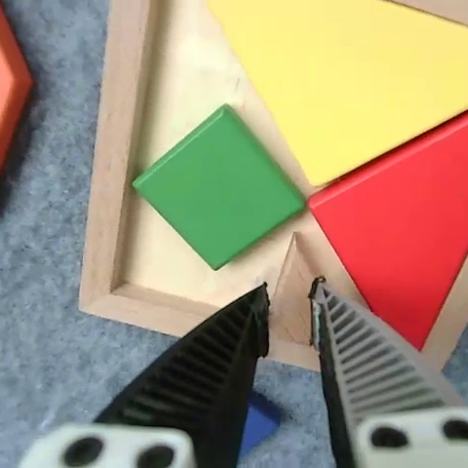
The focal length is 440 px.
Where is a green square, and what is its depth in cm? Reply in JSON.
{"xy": [217, 187], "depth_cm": 12.3}
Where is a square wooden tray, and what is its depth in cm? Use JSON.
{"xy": [172, 67], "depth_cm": 11.9}
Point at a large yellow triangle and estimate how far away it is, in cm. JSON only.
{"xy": [354, 77], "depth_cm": 11.2}
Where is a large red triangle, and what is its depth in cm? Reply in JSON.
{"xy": [402, 219], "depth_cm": 12.7}
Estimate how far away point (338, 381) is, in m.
0.088
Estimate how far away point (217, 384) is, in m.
0.091
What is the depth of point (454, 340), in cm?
14.4
